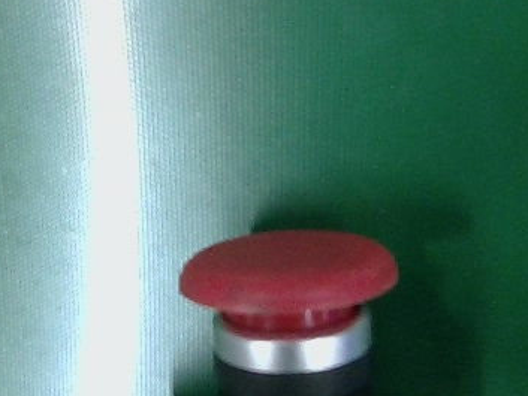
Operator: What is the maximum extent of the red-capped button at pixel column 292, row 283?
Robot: 3.9 centimetres.
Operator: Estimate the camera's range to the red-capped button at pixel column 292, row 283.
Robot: 11.7 centimetres.
